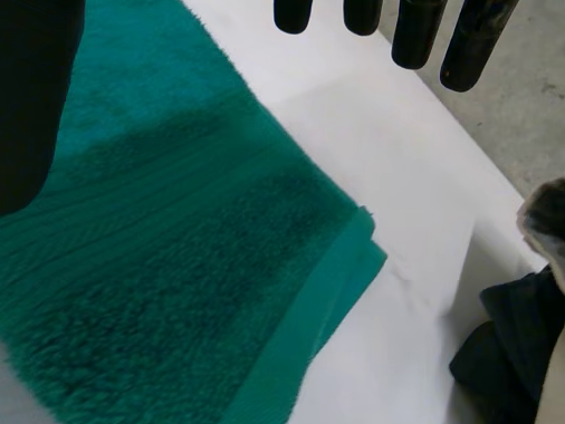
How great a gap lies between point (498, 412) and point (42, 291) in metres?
0.230

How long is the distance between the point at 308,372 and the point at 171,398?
6.5 cm

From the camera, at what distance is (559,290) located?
210mm

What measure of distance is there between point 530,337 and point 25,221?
223 millimetres

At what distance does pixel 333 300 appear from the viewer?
8.72 inches

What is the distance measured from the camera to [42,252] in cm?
14.7

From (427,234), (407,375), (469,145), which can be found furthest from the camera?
(469,145)

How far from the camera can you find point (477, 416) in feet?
0.821

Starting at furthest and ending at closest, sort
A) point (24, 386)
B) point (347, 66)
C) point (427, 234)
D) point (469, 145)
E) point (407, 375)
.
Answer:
point (469, 145), point (347, 66), point (427, 234), point (407, 375), point (24, 386)

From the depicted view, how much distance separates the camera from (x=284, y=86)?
317 millimetres

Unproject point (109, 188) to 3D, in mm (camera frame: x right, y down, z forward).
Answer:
(-69, -10, 174)

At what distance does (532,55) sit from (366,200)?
37.5 centimetres

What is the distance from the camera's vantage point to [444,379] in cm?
25.0

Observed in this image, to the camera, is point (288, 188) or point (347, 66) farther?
point (347, 66)

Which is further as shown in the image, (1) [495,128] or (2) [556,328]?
(1) [495,128]

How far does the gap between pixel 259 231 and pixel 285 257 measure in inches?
0.67

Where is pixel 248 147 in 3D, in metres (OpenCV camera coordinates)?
(-0.019, -0.035, 0.241)

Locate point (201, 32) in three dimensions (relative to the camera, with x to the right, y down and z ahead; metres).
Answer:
(-0.053, -0.118, 0.281)

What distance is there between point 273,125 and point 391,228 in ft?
0.353

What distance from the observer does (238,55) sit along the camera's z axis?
29.8 centimetres

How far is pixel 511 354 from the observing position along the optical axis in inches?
8.72

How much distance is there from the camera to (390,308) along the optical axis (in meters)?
0.254

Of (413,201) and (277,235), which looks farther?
(413,201)
